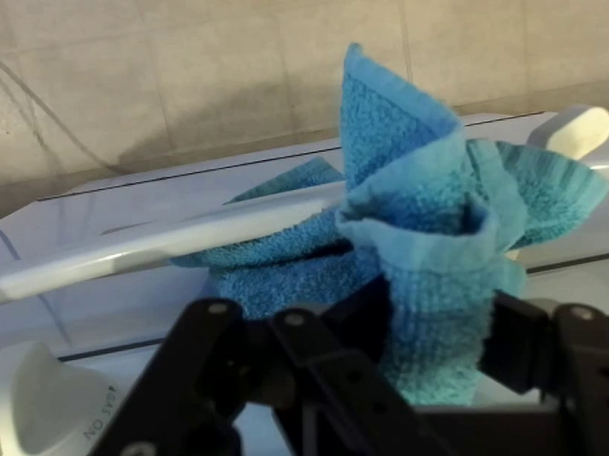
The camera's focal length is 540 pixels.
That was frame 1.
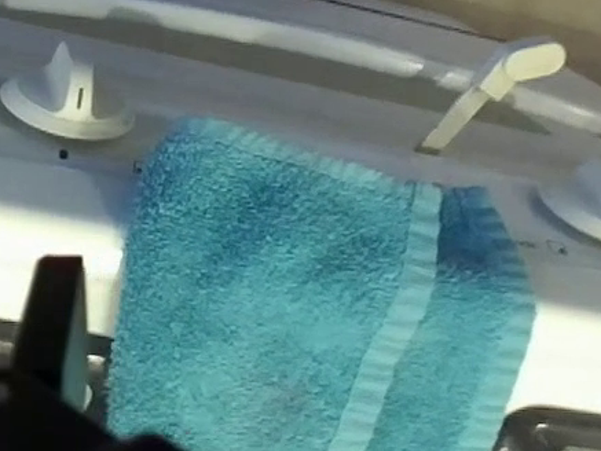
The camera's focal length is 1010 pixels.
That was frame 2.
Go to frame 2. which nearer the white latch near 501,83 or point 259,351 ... Point 259,351
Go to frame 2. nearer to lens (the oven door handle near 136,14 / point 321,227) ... Point 321,227
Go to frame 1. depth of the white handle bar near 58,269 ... 25.7 centimeters
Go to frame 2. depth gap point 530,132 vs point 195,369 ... 21.2 centimeters
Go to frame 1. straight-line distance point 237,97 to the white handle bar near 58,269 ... 80.7 centimeters
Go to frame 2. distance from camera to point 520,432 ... 44.2 centimeters
